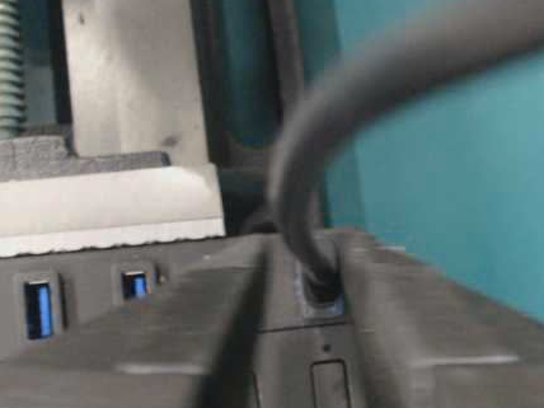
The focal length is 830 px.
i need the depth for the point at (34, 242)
18.7 cm

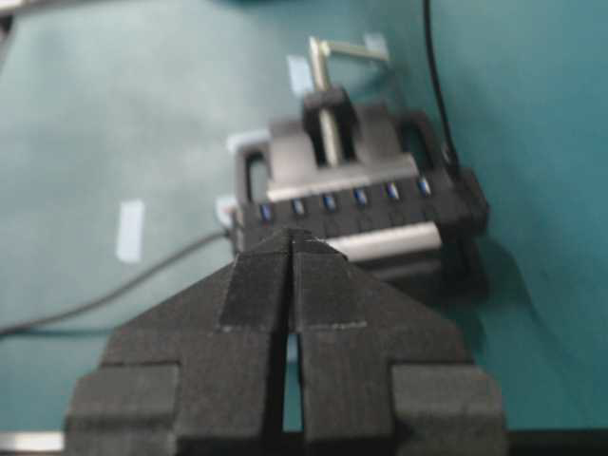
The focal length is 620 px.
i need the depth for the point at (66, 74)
63.4 cm

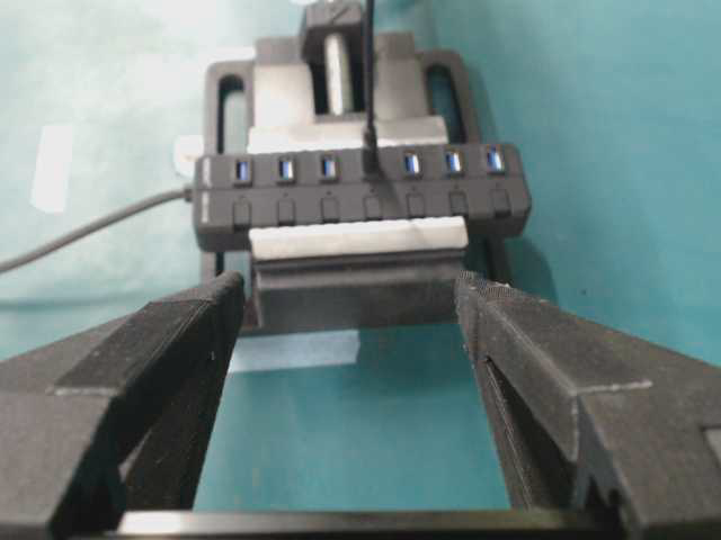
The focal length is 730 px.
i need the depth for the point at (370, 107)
32.3 cm

